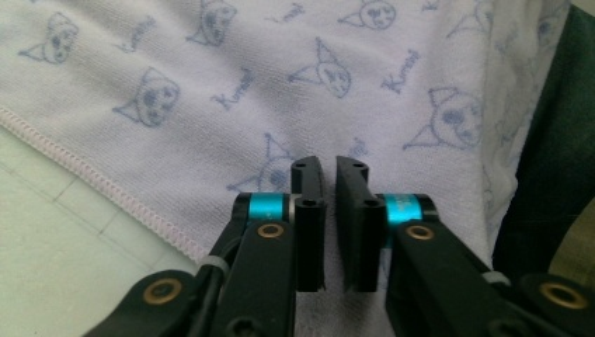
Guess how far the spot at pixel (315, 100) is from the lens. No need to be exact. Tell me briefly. It's 5 inches away.
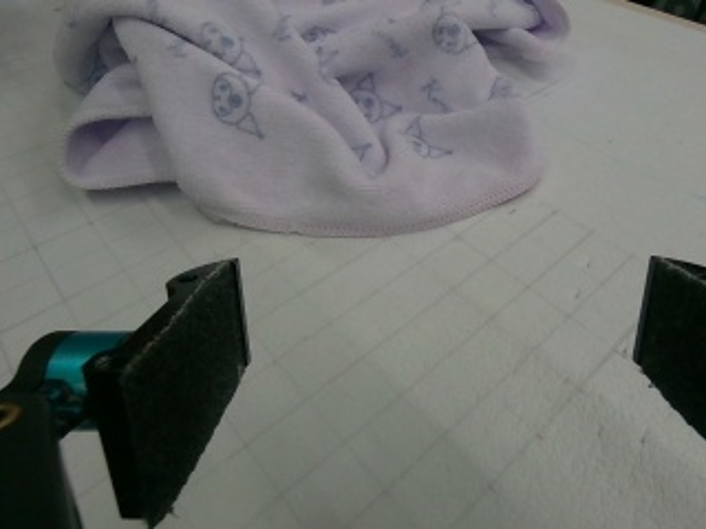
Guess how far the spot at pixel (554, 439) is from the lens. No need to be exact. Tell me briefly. It's 6 inches away.
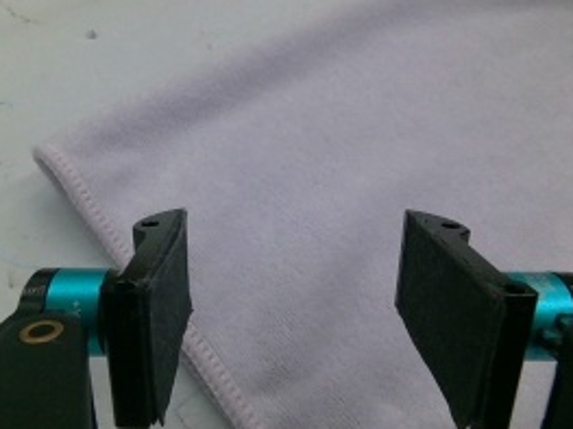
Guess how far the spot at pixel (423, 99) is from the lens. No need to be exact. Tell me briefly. It's 9 inches away.
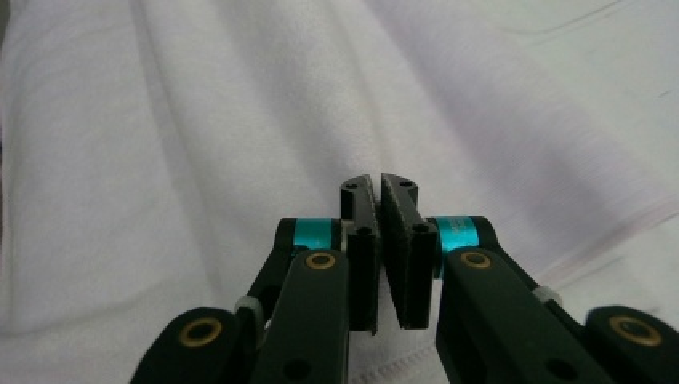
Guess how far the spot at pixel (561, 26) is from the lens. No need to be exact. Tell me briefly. It's 7 inches away.
